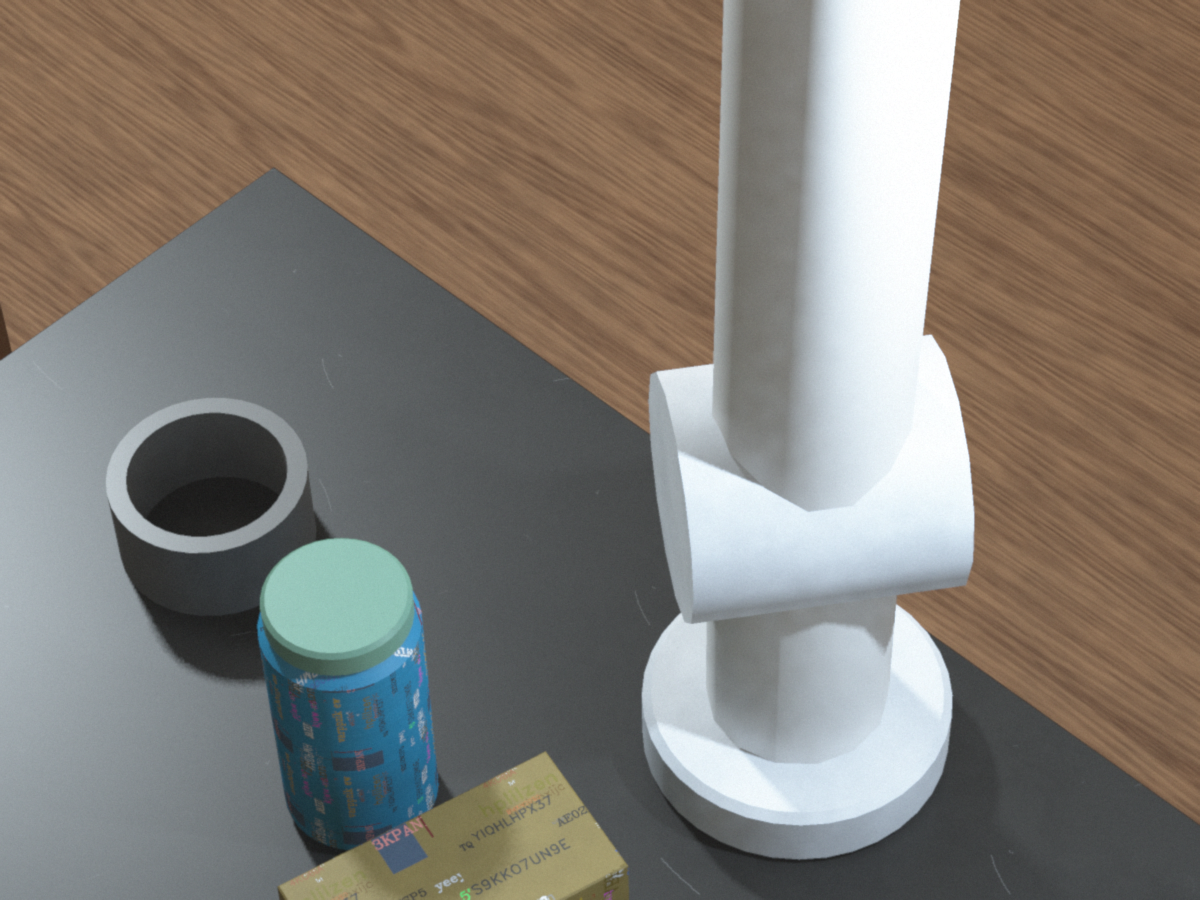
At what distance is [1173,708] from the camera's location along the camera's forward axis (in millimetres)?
2622

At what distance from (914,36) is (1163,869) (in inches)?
19.39

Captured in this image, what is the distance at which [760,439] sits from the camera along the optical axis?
4.102ft

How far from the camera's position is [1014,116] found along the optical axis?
3.068 m

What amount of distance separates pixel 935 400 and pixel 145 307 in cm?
51.7

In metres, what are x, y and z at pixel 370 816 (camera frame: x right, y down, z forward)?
(-0.100, 0.160, 1.405)

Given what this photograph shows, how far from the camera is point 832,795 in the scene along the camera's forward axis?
4.606 ft

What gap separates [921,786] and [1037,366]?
4.858 ft

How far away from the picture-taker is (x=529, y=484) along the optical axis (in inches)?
61.64

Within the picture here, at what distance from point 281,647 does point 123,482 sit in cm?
21.3

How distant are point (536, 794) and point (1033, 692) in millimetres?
1328

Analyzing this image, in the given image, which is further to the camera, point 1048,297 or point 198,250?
point 1048,297

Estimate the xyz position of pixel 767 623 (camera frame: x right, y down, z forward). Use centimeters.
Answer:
(7.0, 7.2, 134.2)

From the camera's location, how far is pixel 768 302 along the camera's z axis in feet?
3.882

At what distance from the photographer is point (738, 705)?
1398mm

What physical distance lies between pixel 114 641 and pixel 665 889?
0.958 ft

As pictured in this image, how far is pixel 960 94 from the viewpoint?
308.9cm

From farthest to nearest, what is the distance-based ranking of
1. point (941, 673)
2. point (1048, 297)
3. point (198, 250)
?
point (1048, 297), point (198, 250), point (941, 673)

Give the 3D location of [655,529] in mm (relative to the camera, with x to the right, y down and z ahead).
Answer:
(27, 38, 1546)

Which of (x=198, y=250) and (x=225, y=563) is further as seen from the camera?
(x=198, y=250)

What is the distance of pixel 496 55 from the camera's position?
3.136 m

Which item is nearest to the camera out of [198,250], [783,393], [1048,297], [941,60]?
[941,60]

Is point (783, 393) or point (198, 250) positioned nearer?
point (783, 393)
